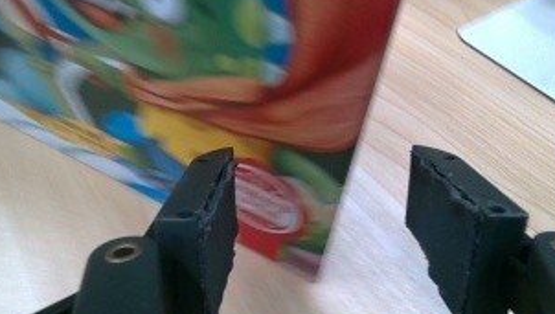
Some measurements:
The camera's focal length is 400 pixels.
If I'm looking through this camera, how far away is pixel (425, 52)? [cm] around 22.8 cm
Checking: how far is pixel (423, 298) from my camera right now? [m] around 0.142 m
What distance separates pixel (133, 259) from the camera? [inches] around 2.5 in
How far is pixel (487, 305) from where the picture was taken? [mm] around 74 mm
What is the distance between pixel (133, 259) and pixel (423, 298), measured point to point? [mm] around 115 mm
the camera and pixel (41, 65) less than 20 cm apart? yes
